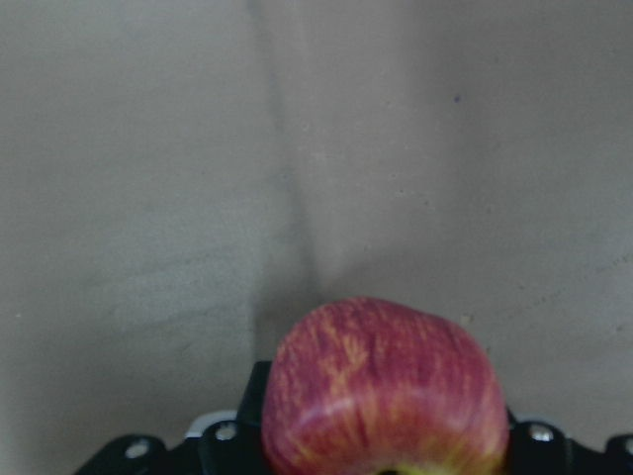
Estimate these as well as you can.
Operator: What's the depth to point [478, 432]?
Robot: 9.9 centimeters
Operator: is point [592, 320] closer than 7 centimeters to the camera
Yes or no?
Robot: no
Operator: Does point [437, 24] lie beyond 9 centimeters of the camera? Yes or no?
Robot: yes
